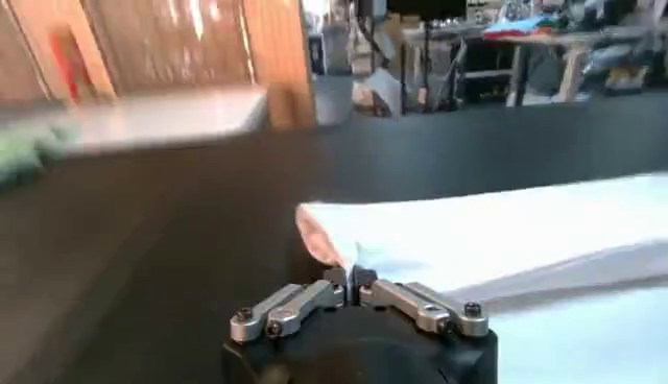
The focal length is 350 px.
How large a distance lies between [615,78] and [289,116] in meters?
3.11

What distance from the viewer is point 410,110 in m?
3.40

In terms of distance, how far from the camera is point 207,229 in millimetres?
330

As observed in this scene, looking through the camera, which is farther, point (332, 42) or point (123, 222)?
point (332, 42)

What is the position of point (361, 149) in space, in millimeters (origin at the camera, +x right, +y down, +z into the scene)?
(42, -60, 485)

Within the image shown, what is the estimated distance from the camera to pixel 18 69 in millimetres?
1330

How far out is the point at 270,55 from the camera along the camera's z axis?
3.777ft

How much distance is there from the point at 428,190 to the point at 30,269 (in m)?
0.37

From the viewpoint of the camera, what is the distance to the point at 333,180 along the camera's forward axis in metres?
0.41

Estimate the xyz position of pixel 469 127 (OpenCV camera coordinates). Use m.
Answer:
(0.210, -0.098, 0.524)

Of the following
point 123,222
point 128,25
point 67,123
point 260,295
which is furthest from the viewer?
point 128,25

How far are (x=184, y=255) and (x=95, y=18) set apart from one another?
1.24 m

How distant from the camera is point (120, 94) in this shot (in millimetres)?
1247

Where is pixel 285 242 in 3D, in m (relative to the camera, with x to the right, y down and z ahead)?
(-0.040, 0.044, 0.300)

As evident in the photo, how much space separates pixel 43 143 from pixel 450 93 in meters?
2.15

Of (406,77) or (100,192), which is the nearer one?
(100,192)

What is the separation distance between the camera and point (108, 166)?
516mm

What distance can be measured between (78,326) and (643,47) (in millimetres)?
2055

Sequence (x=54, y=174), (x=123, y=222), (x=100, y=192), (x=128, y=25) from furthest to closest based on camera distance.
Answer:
1. (x=128, y=25)
2. (x=54, y=174)
3. (x=100, y=192)
4. (x=123, y=222)

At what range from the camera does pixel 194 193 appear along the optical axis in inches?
15.96

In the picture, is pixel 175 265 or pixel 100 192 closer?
pixel 175 265

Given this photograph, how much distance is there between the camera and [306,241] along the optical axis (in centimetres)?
29.4

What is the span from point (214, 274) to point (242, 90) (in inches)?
33.46
